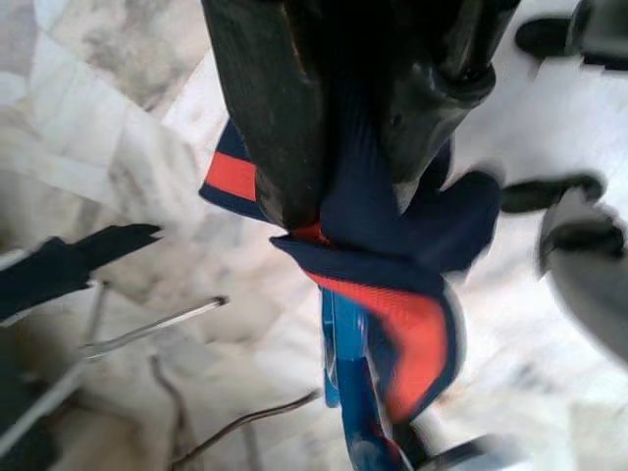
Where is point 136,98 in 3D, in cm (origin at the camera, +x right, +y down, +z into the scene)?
(-44.2, -35.9, 96.8)

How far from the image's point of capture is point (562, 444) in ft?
3.189

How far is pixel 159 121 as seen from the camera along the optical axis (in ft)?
3.190

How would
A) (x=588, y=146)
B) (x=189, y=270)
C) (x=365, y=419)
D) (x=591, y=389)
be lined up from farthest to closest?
(x=189, y=270), (x=591, y=389), (x=588, y=146), (x=365, y=419)

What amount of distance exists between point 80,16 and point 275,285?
32.02 inches

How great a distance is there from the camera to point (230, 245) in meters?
1.053

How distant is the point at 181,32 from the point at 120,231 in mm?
472

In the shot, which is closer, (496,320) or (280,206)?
(280,206)

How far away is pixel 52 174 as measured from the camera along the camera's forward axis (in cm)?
115.8

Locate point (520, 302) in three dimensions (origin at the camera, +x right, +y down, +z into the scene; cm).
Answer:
(45.4, 13.3, 84.8)

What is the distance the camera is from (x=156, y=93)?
947mm

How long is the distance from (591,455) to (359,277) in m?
1.238

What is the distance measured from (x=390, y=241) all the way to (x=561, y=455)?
1.236 m

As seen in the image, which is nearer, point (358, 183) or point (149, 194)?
point (358, 183)

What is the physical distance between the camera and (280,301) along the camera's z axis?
1.075 metres

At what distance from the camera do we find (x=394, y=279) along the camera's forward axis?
72mm

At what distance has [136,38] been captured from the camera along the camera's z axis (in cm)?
91.0

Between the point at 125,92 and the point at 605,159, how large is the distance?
1.063 metres

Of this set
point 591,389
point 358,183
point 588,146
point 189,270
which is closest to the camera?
point 358,183

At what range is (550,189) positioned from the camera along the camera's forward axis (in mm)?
711

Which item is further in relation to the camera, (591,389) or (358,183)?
(591,389)

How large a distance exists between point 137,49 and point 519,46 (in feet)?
2.700

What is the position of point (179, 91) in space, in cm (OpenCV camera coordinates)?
(-32.2, -36.0, 92.7)
